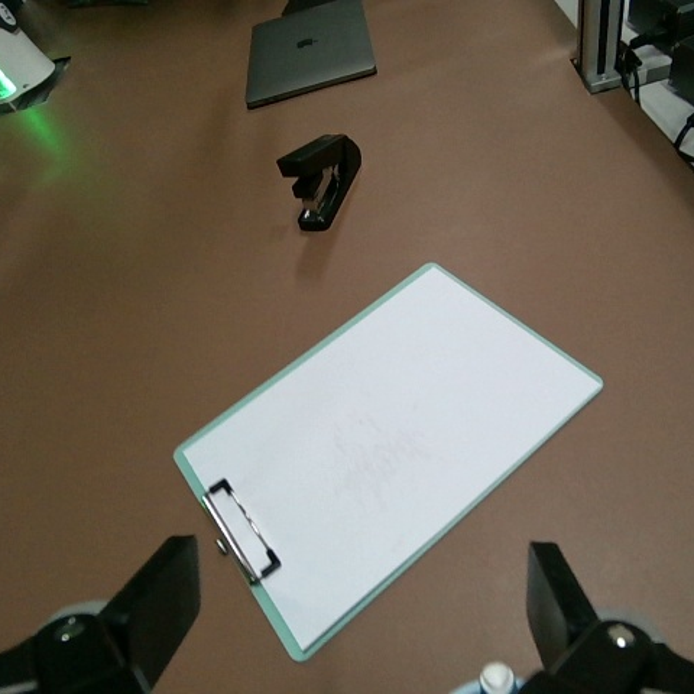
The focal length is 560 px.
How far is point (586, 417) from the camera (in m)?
0.438
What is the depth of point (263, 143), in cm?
79.8
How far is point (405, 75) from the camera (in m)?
0.835
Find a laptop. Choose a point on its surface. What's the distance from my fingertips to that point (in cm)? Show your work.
Where the fingertips would meet: pixel (368, 553), depth ≈ 16.4 cm
Laptop: pixel (310, 49), depth ≈ 93.6 cm
Forward = object depth - fingertip depth = 93.6 - 16.4 = 77.2 cm
Right of the fingertips ≈ -15.0 cm
Down from the fingertips ≈ -56.5 cm
Straight-line distance = √(forward² + right² + down²) = √(77.2² + (-15.0)² + (-56.5)²) = 96.8 cm
